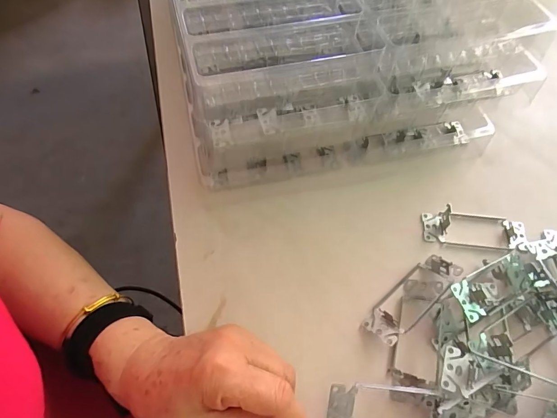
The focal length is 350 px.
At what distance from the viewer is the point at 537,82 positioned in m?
0.342

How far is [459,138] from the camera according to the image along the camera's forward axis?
40.5cm

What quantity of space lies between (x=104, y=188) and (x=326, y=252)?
112.7 centimetres

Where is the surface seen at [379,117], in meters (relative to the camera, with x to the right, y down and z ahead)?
(0.104, -0.094, 0.361)

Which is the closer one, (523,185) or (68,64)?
(523,185)

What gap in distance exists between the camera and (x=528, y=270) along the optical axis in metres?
0.327

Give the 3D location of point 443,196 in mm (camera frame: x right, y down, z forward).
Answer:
(181, -14, 385)

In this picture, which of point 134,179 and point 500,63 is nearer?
point 500,63

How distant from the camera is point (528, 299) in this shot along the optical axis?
32.3 cm

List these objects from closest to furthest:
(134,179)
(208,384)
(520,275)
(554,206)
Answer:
(208,384) → (520,275) → (554,206) → (134,179)

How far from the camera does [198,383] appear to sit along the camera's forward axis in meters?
0.229

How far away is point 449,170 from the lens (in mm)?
400

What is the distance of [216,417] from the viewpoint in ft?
0.790

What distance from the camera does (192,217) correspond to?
1.209 feet

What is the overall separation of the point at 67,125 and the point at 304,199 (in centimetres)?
128.6

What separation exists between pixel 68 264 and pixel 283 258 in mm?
200

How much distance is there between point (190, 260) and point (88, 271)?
9.2 cm

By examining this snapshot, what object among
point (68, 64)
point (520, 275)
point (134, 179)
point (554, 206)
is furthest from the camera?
point (68, 64)

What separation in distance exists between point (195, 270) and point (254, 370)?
0.433 feet

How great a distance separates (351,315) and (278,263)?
3.34 inches

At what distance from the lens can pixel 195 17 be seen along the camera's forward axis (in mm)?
361

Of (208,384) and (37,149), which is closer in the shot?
(208,384)

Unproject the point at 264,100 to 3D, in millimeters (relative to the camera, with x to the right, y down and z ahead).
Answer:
(-13, -99, 320)
